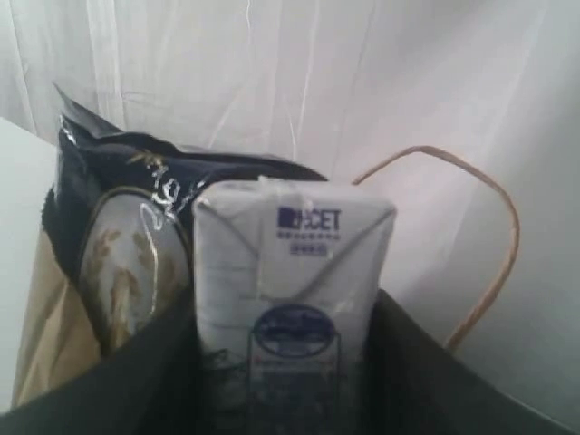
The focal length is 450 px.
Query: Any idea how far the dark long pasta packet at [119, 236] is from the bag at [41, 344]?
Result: 2.1 inches
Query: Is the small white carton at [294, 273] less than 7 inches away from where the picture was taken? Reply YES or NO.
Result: YES
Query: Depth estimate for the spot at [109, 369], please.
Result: 2.8 inches
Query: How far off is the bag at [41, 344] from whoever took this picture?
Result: 5.8 inches
